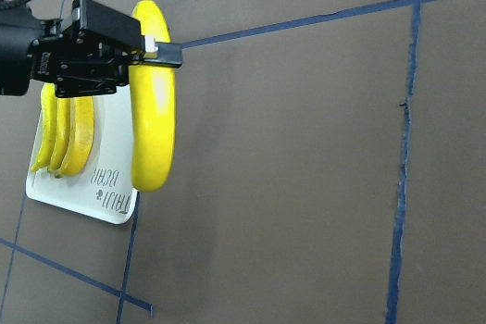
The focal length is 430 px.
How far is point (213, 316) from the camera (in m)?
0.535
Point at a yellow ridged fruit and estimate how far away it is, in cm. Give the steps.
Pixel: (81, 105)
Endpoints: (69, 135), (93, 140)
Span in the image = sqrt((93 - 69)^2 + (140 - 135)^2) = 25 px
Real span: about 4.2 cm
Depth = focal length * real span / span in the image = 430 * 4.2 / 25 = 72.2 cm
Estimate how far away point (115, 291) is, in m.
0.658
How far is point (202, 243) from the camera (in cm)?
57.8
